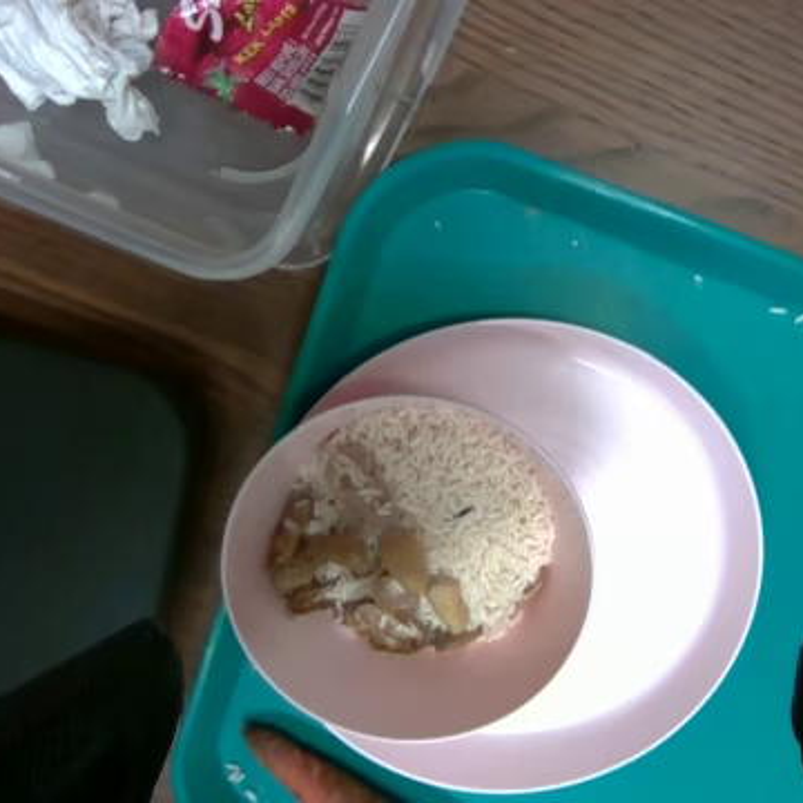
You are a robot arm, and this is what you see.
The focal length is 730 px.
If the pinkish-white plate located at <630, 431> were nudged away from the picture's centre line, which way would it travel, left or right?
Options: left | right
right

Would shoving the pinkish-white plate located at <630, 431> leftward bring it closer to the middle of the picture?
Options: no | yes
yes

